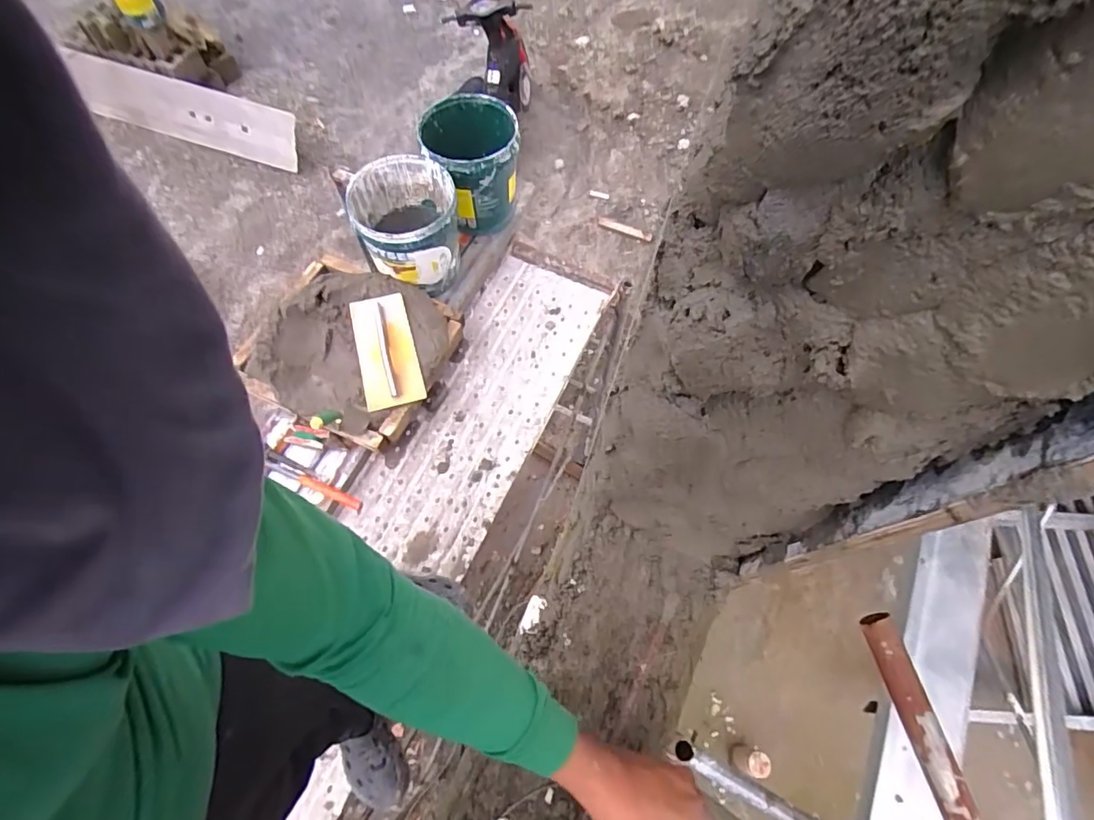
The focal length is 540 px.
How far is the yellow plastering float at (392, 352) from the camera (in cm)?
155.0
